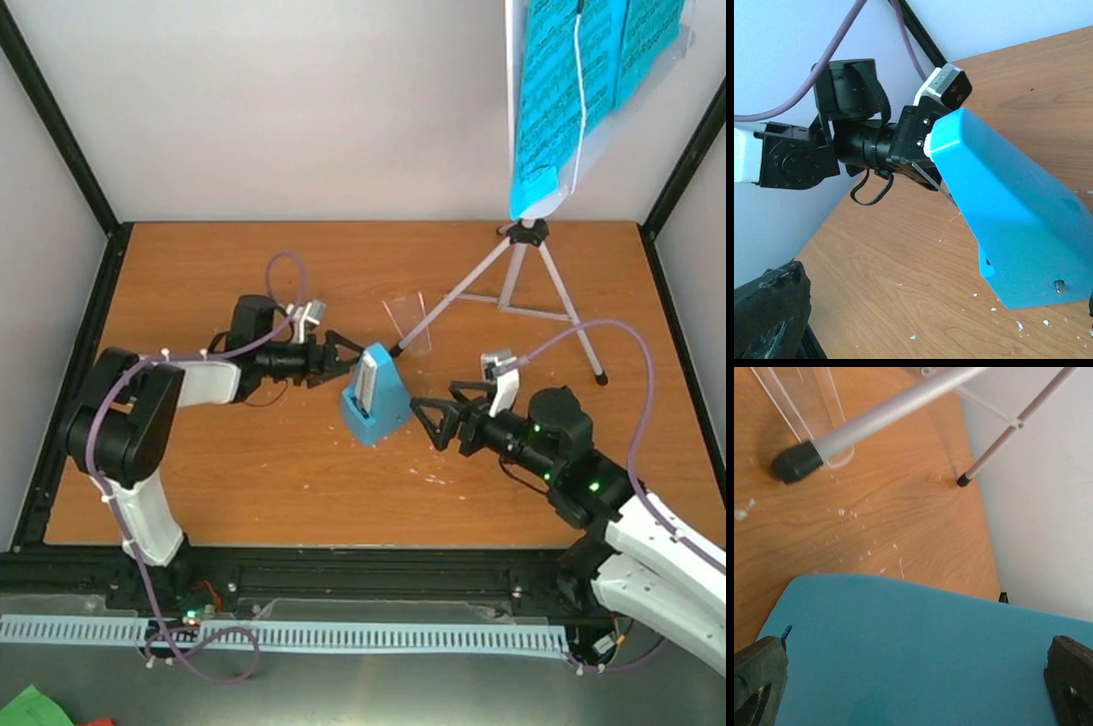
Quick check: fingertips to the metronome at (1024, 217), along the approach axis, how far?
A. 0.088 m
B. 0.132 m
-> A.
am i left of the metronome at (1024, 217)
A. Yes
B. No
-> A.
